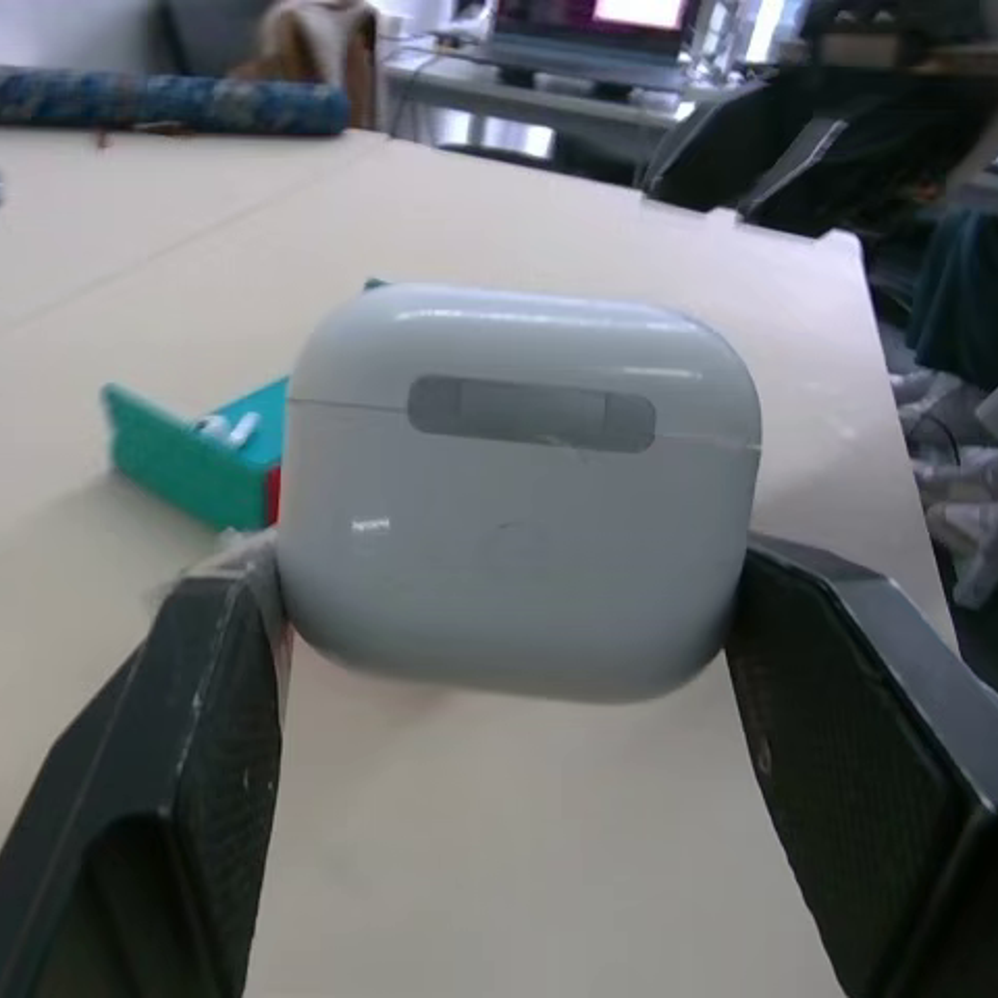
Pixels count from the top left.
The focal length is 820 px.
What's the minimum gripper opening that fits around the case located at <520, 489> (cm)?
Just about 5.0 centimetres.
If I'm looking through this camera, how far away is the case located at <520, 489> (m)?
The depth is 0.086 metres.
